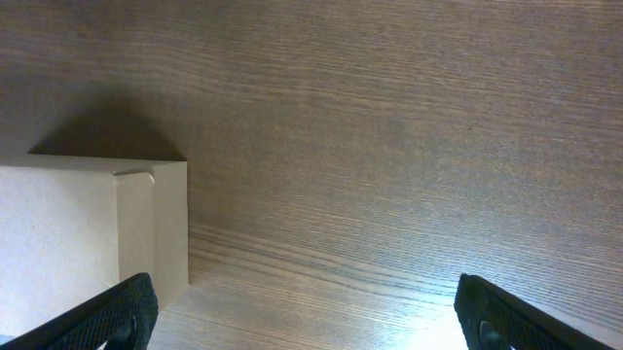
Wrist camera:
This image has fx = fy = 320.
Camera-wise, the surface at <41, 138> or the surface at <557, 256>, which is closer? the surface at <557, 256>
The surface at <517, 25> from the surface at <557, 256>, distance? 20.4 cm
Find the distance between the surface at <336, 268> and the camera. 30.8 cm
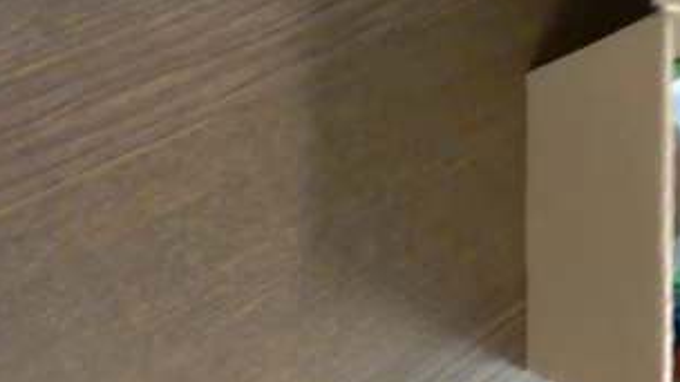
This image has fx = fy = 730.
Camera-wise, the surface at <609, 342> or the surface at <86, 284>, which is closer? the surface at <609, 342>
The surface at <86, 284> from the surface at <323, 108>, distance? 11.3 cm
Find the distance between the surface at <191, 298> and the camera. 29.0 cm
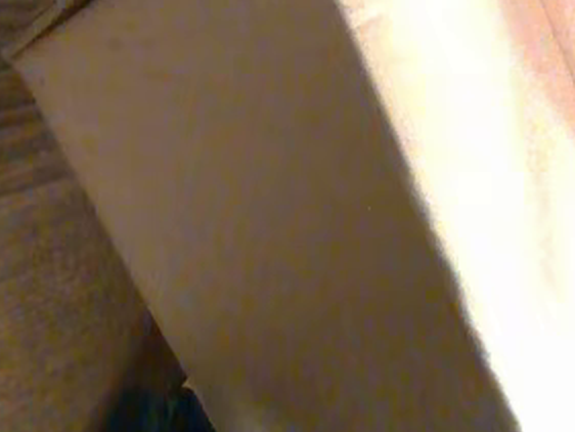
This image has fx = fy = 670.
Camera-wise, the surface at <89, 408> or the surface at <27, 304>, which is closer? the surface at <27, 304>
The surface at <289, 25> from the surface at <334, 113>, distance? 1.0 cm
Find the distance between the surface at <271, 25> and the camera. 6.8 cm
